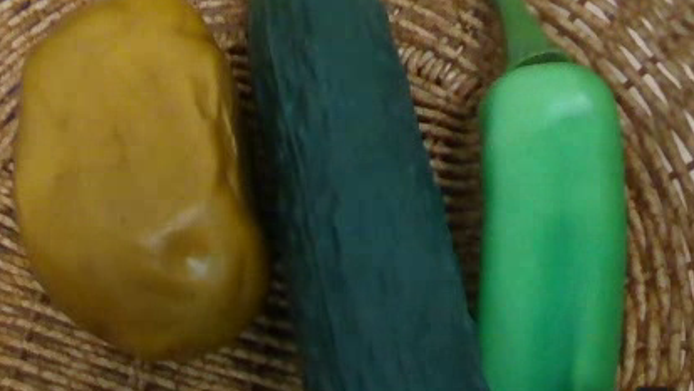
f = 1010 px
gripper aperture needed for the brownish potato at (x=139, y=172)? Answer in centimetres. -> About 5.4 cm, judging by the image.
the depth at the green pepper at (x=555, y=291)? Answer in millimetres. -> 224 mm, roughly.
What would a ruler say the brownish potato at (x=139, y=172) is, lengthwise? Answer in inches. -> close to 3.6 in
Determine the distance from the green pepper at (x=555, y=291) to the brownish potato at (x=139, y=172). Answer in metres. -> approx 0.098 m
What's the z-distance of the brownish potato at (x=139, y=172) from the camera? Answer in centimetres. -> Its depth is about 23.7 cm.
